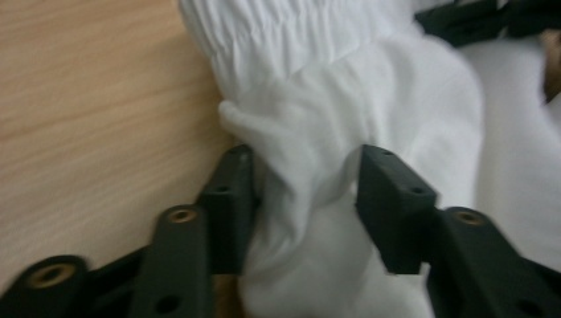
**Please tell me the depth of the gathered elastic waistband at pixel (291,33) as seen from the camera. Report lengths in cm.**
Approx. 11.5 cm

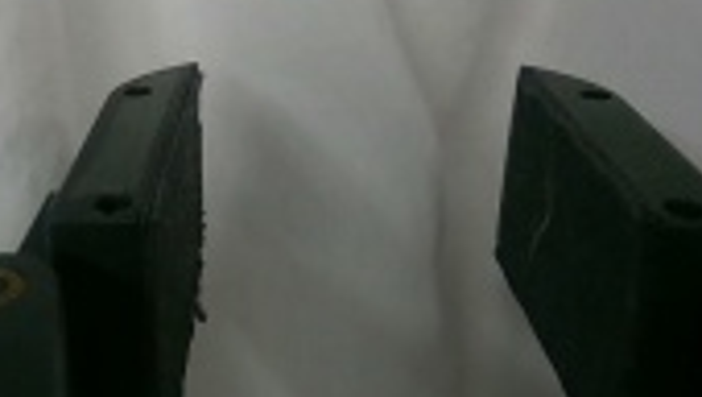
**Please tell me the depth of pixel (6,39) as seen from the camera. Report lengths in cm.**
Approx. 12.3 cm

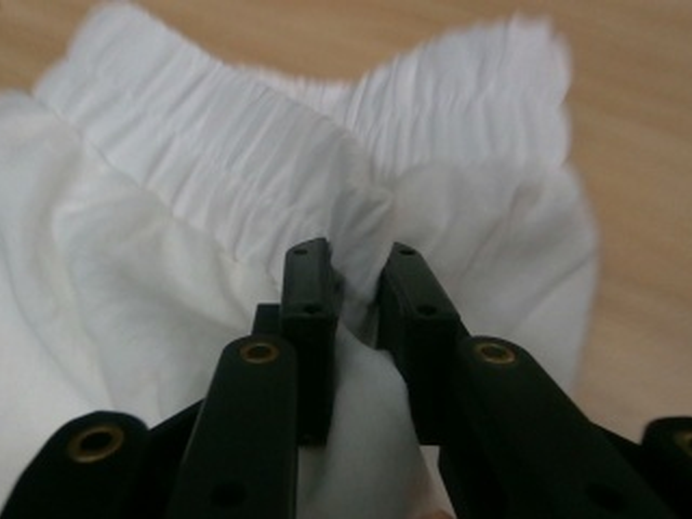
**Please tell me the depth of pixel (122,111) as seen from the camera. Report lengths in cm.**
Approx. 17.5 cm

